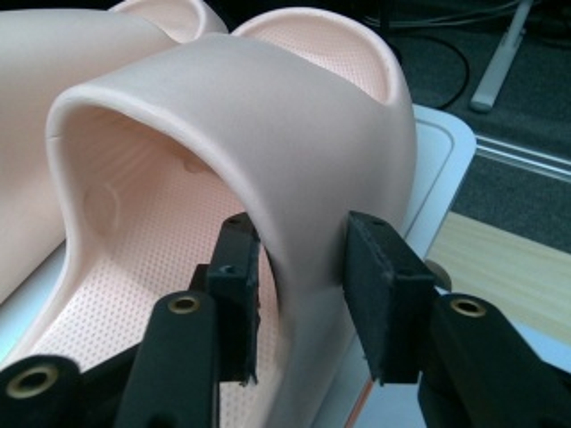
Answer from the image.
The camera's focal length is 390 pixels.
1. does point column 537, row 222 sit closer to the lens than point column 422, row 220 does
No
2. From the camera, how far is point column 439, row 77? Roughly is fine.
Approximately 149 centimetres
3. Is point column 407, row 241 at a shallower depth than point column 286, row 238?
No
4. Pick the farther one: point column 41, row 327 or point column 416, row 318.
Point column 41, row 327
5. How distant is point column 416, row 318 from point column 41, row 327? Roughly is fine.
Approximately 13 centimetres
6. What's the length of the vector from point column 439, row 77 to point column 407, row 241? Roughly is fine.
Approximately 153 centimetres
